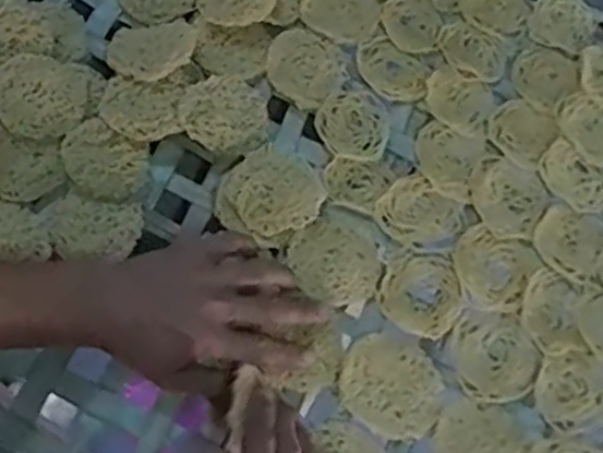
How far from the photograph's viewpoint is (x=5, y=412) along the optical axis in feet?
1.643

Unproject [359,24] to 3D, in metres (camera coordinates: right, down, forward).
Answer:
(0.049, -0.176, 0.643)

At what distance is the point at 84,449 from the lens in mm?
505

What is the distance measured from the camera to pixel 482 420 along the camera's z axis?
57.0cm

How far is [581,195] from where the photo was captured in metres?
0.632

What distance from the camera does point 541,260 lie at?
61.1 centimetres

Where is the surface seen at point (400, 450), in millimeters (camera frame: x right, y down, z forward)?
(65, 154, 551)

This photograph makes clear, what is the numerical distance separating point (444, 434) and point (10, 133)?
0.383 m

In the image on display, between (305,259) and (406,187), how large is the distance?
101 mm

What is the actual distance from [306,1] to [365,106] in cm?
10.9

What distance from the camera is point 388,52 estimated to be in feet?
2.097

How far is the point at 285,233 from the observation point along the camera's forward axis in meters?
0.571

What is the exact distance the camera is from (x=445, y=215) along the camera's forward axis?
0.604 m

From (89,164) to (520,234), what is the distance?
340 millimetres

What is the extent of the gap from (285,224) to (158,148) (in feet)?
0.385

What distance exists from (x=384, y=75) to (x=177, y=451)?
1.121 feet

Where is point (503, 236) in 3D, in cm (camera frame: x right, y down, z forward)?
(15.3, 0.5, 61.0)

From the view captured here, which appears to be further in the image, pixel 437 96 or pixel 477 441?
pixel 437 96

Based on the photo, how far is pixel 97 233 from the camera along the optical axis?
21.34 inches
